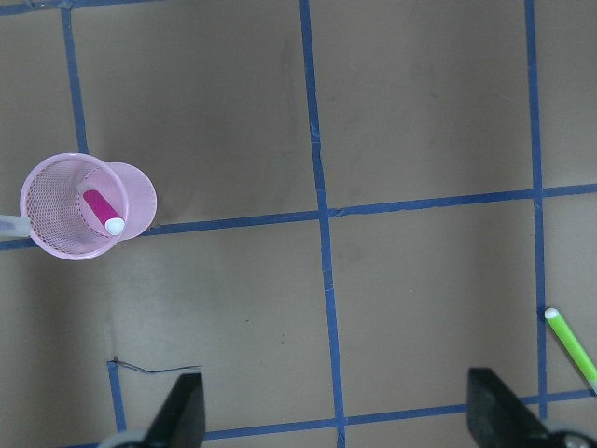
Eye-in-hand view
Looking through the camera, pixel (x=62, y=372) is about 479 millimeters away.
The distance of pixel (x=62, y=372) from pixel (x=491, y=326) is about 482 millimeters.
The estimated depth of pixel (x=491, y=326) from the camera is 492 millimeters.
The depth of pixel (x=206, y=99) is 454 millimeters.
